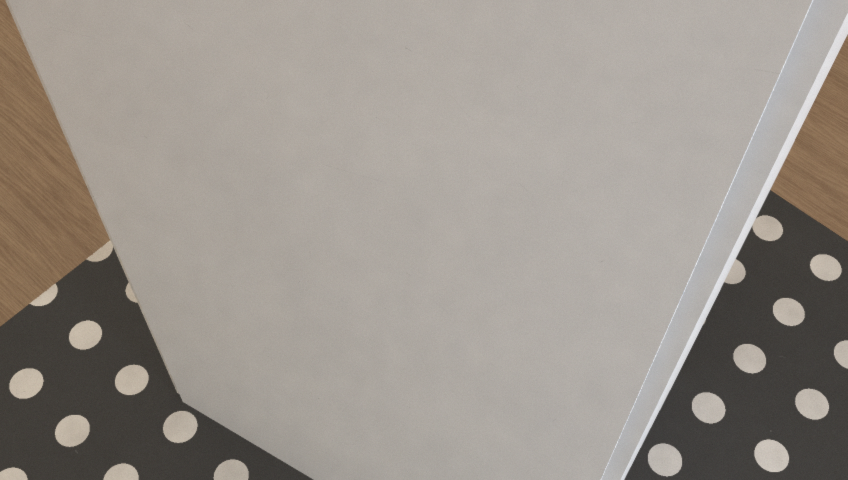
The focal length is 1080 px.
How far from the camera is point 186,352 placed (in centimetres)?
68.9

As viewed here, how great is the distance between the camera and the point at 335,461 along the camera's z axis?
69.6 cm

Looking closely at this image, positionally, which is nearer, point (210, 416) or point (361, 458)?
point (361, 458)

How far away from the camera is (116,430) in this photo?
2.547 ft

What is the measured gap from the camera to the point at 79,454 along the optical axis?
0.766 meters

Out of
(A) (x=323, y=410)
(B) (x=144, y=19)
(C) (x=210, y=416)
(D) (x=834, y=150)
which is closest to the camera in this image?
(B) (x=144, y=19)

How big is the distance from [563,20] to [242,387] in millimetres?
454

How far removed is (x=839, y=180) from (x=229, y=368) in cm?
153.7

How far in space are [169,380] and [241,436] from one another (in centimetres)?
7.2

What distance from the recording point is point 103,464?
763 millimetres

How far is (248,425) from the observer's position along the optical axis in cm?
74.2

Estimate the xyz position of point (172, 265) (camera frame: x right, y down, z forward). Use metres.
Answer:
(-0.135, 0.014, 0.580)

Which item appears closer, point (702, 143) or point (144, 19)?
point (702, 143)

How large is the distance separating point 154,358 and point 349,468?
0.201 meters

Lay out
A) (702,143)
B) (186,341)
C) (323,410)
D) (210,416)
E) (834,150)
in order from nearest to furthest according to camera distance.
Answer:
(702,143) → (323,410) → (186,341) → (210,416) → (834,150)

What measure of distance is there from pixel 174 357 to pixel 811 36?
1.785 feet

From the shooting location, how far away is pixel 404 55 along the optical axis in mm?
328

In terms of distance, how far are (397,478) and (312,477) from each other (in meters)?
0.122

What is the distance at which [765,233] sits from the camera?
873 millimetres

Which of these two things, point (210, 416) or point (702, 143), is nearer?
point (702, 143)

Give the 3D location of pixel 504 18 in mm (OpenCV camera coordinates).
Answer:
(22, -60, 292)

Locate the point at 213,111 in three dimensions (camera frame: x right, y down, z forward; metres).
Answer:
(-0.082, -0.050, 0.422)

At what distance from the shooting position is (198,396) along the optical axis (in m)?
0.754
